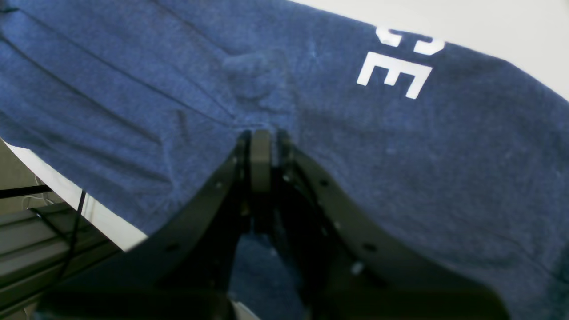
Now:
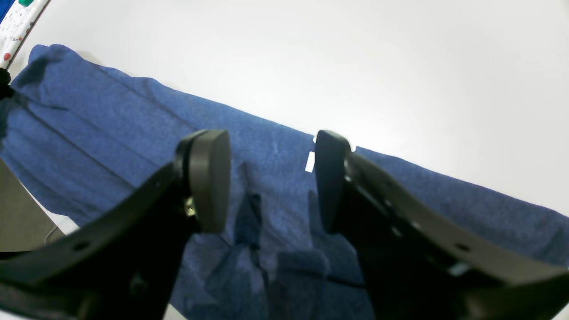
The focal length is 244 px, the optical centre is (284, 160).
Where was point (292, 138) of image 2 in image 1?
[341, 32]
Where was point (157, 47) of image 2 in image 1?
out of view
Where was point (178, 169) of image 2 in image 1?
on the gripper
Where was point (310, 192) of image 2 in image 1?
[362, 115]
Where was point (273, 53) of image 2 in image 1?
out of view
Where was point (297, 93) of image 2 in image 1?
out of view
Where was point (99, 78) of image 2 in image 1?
out of view
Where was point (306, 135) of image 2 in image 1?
[364, 25]
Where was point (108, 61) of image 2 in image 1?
out of view
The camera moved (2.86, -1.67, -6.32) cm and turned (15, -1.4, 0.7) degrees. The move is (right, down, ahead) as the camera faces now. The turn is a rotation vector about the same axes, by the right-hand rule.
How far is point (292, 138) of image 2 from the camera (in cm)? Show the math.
Same point in image 1: (341, 32)
Lens distortion: small
With the camera's turn undone = (341, 32) rotated by (-15, 1.4, -0.7) degrees = (341, 104)
Shift in x = 341 - 292 = 49 px
Pixels from centre = 341 - 284 = 57 px
Depth = (focal length × move right - pixels from centre × move ahead) / shift = (244 × 2.86 - 57 × (-6.32)) / 49 = (697.84 - (-360.24)) / 49 = 1058.08 / 49 = 21.6 cm
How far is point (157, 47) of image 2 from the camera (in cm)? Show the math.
Same point in image 1: out of view, so can't triangulate
Depth ≈ 29.7 cm
